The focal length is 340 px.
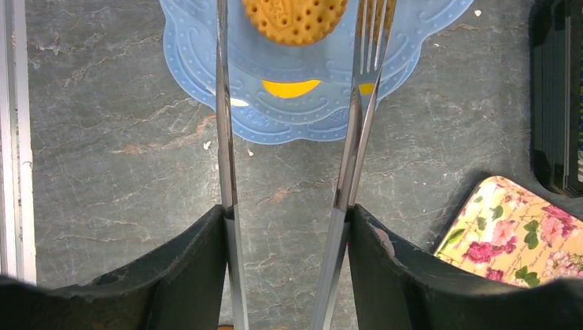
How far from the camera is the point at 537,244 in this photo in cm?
41.1

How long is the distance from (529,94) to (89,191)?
50.3 cm

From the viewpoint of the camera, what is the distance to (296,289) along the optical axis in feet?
1.331

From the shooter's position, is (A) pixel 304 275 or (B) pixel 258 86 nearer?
(B) pixel 258 86

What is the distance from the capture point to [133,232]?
0.381 m

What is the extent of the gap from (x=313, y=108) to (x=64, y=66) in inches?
10.60

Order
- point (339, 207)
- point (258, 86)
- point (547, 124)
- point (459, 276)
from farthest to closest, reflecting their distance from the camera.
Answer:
point (547, 124), point (258, 86), point (339, 207), point (459, 276)

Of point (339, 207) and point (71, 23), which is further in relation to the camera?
point (71, 23)

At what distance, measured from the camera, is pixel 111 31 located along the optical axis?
1.127ft

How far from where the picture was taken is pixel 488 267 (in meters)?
0.411

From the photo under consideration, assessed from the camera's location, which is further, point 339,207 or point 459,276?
point 339,207

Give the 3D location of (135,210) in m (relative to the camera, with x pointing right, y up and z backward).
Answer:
(-0.173, -0.051, -0.377)

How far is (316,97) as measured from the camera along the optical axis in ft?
0.855

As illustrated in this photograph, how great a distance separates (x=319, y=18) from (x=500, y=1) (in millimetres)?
317

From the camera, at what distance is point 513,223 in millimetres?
404

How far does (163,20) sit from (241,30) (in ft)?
0.756

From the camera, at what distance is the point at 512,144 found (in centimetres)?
39.2

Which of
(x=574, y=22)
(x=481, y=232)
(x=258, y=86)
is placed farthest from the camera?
(x=481, y=232)

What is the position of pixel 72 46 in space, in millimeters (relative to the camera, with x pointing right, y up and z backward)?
(-222, 120, -344)

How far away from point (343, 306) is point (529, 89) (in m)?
0.332

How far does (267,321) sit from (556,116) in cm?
39.2

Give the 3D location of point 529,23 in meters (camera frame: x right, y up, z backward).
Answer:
(0.260, 0.155, -0.368)

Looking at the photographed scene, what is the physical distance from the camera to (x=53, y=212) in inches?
14.62
